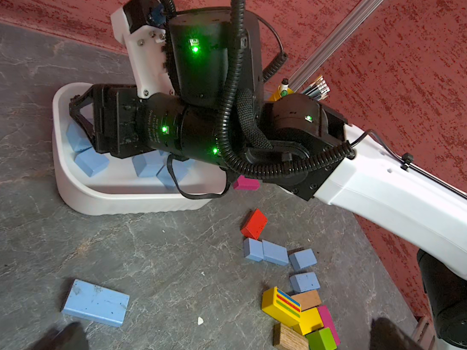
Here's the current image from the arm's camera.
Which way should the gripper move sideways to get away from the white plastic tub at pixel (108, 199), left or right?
Right
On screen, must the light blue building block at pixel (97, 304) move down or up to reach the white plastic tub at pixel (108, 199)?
Up
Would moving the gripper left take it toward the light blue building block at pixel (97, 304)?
Yes
